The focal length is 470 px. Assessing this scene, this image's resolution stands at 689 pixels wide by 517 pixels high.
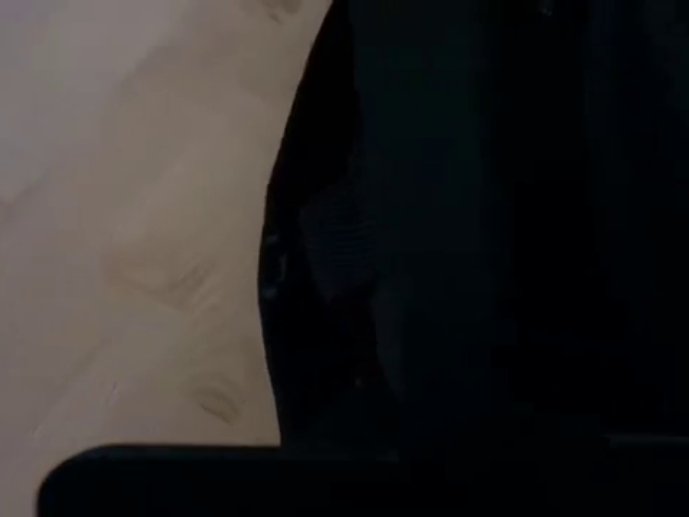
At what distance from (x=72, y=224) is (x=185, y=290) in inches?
2.28

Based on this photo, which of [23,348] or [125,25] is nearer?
[23,348]

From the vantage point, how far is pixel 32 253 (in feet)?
0.686

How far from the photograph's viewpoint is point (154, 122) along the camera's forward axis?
230 millimetres

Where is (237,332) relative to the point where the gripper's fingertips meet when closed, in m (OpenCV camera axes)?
(-0.065, 0.013, 0.101)

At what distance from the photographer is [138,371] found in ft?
0.661

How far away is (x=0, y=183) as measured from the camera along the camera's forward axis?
0.215 metres

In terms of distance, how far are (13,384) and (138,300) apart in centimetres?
5.6

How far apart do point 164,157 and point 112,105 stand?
3.6 centimetres

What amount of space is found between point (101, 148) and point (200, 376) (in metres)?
0.115

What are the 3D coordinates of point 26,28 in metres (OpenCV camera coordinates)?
(-0.152, -0.111, 0.234)

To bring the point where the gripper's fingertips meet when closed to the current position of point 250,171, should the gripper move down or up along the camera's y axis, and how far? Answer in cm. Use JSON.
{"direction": "up", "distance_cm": 6.2}

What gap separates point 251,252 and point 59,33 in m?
0.144

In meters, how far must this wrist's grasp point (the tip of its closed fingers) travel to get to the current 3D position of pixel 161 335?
0.138

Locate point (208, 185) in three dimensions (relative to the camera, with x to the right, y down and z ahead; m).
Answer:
(-0.063, -0.034, 0.224)

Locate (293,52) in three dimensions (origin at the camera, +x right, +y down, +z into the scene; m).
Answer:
(-0.026, -0.108, 0.247)

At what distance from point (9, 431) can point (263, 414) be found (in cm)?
9.8

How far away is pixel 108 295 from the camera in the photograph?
0.683 ft

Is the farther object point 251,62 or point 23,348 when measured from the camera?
point 251,62

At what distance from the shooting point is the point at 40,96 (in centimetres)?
22.7

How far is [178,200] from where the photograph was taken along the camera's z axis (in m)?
0.221

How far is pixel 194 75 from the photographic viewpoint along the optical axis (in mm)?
238

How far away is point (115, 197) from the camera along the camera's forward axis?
21.9cm
